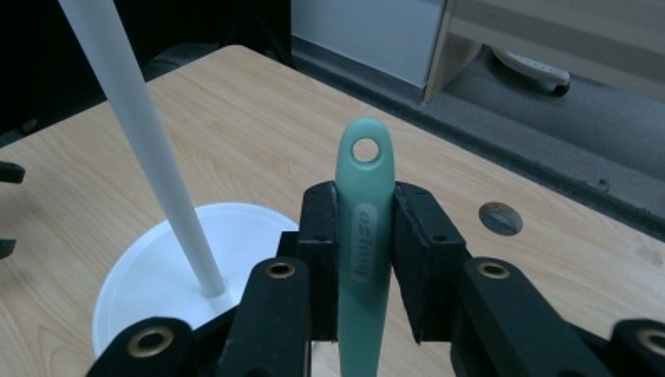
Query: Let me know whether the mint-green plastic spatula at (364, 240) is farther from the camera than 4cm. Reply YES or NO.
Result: YES
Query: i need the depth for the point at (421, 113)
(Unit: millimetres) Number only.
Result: 1591
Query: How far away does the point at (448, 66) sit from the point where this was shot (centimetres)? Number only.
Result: 161.1
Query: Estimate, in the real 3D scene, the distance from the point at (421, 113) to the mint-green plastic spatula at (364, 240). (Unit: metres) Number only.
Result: 1.571
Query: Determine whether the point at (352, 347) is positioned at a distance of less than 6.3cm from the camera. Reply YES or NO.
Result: NO
